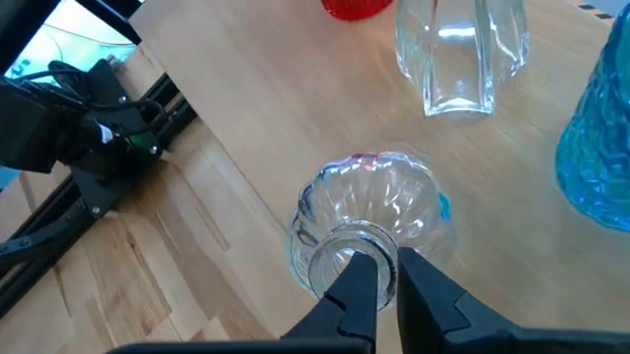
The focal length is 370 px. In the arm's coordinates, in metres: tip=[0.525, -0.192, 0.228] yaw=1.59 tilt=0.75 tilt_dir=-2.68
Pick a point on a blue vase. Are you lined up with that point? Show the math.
Blue vase: pixel (629, 155)
Going straight down, the gripper lands at: (431, 287)
Offset right in the picture ≈ 0.071 m
Offset up in the picture ≈ 0.031 m
Picture right, in the arm's axes = (cos(yaw), sin(yaw)) = (cos(1.59), sin(1.59)) = (-0.019, 1.000)
Picture up, in the arm's axes = (-sin(yaw), cos(yaw)) = (-1.000, -0.019)
Move = offset right * picture right + offset up * picture up = 0.071 * (-0.019, 1.000) + 0.031 * (-1.000, -0.019) = (-0.032, 0.070) m
Target = tip + move = (0.525, -0.192) + (-0.032, 0.070) = (0.493, -0.122) m
Distance to move = sqrt((-0.032)^2 + 0.070^2) = 0.077 m
Lined up (within 0.02 m)? 0.077 >= 0.02, so no
